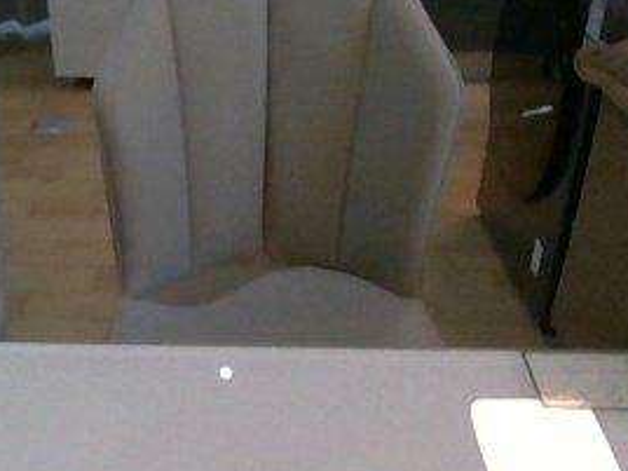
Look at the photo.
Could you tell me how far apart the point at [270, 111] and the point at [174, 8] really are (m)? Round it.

0.2

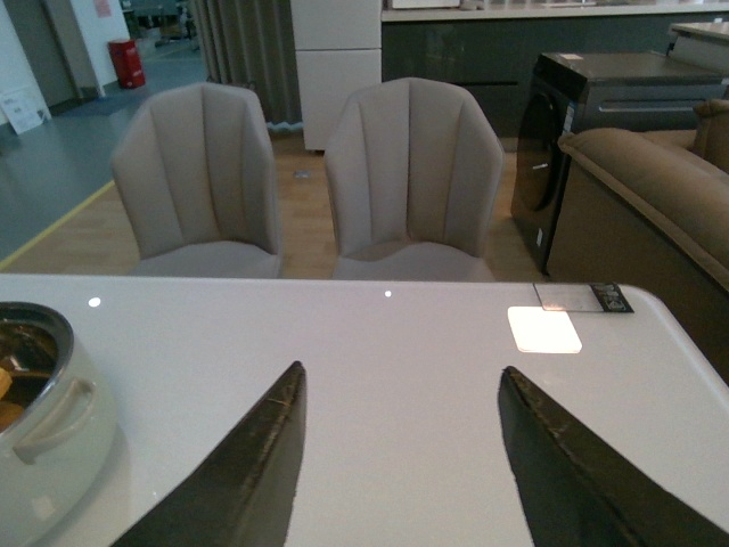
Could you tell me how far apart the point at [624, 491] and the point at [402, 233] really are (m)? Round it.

1.3

